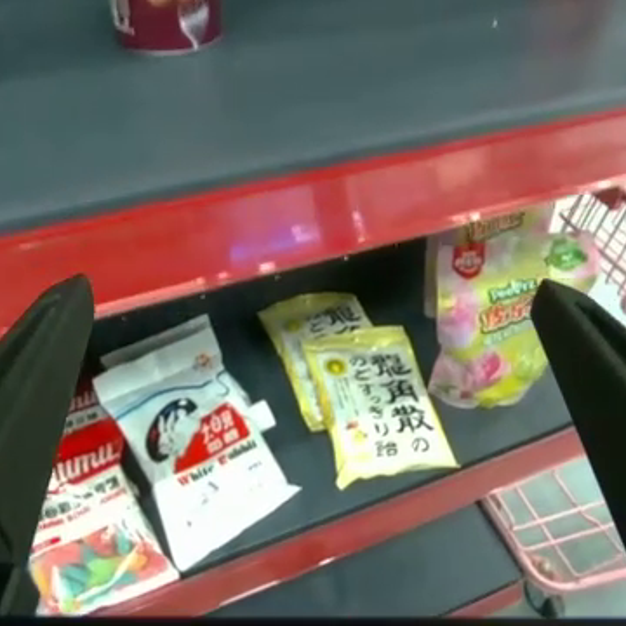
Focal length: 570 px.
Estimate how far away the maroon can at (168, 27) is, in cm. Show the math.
Real size ~ 6.1 cm
Opposite edges: (117, 27), (219, 27)
Size in the image = 219 - 117 = 102 px
Distance = focal length * real size / size in the image = 570 * 6.1 / 102 = 34.1 cm
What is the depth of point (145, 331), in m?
0.69
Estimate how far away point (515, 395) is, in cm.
65.5
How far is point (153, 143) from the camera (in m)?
0.26
